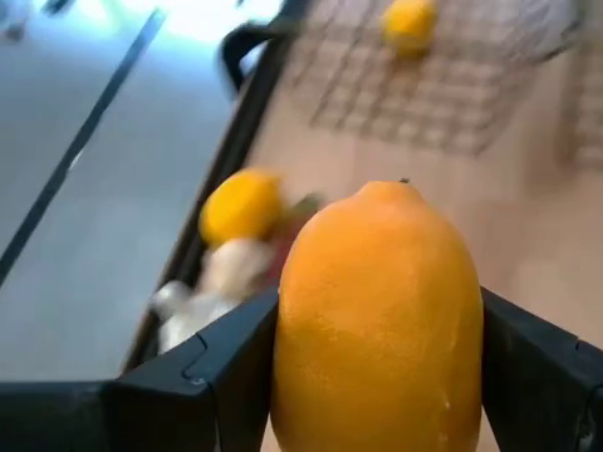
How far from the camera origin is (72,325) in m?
1.38

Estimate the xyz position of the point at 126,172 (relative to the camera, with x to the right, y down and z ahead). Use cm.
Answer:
(-67.4, -20.7, 164.9)

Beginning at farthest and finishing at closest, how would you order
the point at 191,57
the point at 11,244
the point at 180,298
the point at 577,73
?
the point at 191,57, the point at 11,244, the point at 577,73, the point at 180,298

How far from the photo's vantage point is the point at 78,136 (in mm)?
1811

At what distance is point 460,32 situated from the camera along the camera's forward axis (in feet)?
1.31

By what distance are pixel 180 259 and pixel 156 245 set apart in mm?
1197

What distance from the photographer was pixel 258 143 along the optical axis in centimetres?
38.8

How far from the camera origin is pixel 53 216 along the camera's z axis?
163.3 centimetres

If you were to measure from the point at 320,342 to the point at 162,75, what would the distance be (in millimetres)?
2024

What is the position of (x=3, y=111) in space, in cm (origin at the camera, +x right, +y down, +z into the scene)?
(-137.4, -53.3, 202.0)

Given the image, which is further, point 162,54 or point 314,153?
point 162,54

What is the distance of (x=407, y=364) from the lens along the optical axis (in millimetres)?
71

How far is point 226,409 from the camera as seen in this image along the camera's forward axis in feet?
0.22

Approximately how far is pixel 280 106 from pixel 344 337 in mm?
360

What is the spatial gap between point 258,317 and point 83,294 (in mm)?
1539

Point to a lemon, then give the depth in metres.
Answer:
[374,313], 0.074 metres

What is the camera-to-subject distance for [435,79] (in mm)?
376

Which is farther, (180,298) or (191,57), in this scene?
(191,57)
